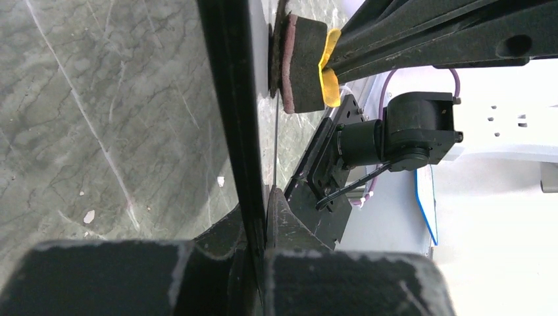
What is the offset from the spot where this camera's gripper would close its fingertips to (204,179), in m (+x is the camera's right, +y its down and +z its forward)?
(-0.058, -0.001, 0.095)

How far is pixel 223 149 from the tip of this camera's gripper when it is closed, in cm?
12.6

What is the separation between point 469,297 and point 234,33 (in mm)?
1473

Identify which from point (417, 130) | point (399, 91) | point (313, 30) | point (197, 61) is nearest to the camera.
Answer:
point (313, 30)

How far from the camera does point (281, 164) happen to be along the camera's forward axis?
326mm

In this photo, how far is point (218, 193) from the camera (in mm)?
255

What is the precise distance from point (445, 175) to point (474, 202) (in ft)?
0.447

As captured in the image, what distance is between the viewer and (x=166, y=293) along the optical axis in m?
0.031

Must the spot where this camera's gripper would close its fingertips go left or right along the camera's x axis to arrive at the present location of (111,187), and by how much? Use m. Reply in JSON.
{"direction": "left", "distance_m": 0.105}

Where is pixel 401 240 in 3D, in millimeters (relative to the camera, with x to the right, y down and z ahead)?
(260, 171, 598)

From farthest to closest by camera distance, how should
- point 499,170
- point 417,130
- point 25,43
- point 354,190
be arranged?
1. point 499,170
2. point 354,190
3. point 417,130
4. point 25,43

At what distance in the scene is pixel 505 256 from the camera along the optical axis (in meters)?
0.964

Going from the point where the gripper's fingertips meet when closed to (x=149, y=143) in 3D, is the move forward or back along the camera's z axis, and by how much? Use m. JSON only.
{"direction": "forward", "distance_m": 0.062}

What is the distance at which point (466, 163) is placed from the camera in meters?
0.908

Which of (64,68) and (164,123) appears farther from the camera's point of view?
(164,123)

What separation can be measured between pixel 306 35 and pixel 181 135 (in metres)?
0.163

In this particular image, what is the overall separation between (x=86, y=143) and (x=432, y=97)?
339 millimetres

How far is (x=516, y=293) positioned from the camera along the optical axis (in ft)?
3.235

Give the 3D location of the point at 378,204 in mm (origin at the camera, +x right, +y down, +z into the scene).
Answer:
(186, 82, 525)

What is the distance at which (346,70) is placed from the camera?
12.4 centimetres

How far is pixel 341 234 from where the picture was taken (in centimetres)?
40.1

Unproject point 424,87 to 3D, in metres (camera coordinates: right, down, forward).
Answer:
(0.318, -0.156, 0.613)

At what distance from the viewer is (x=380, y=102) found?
58.9 centimetres

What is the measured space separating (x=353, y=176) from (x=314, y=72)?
364mm

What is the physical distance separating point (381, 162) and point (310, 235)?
11.94 inches

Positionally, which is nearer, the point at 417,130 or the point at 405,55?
the point at 405,55

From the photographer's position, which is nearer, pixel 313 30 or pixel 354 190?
pixel 313 30
